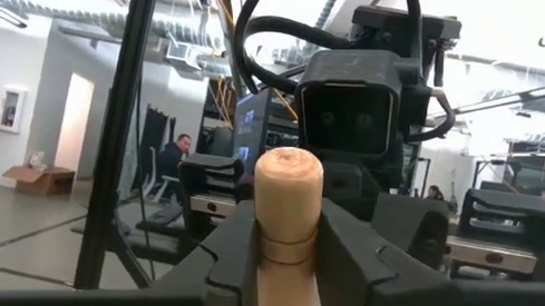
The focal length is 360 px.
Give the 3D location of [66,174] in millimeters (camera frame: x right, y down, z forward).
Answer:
(-3287, 337, 5518)

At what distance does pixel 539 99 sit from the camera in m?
5.054

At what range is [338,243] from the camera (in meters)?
0.080

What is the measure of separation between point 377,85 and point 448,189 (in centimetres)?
593.6

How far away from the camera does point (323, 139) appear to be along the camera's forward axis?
197 millimetres

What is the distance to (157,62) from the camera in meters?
5.536

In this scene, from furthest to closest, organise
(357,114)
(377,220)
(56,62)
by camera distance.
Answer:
(56,62), (357,114), (377,220)

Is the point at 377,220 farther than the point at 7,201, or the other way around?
the point at 7,201

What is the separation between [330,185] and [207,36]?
5.184 metres

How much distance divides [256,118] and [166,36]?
4479 mm

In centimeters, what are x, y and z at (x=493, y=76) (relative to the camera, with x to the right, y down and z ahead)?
(282.3, -98.7, 480.7)

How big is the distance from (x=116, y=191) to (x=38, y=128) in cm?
573.0

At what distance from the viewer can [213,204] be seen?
20.6cm

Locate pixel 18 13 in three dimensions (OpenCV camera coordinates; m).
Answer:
(-3.615, -1.985, 4.858)

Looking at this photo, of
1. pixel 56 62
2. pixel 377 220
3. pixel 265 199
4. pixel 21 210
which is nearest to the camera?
pixel 265 199

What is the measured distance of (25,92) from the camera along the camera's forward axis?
5.144 meters

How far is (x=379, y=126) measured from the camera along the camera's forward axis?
18.5 centimetres

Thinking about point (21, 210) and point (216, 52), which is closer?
point (21, 210)

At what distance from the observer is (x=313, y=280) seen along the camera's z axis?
0.097m

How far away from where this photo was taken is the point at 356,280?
0.232ft

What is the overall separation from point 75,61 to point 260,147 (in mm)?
5676

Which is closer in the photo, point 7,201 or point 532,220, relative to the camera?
point 532,220

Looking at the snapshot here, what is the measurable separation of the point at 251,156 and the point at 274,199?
3.768 ft
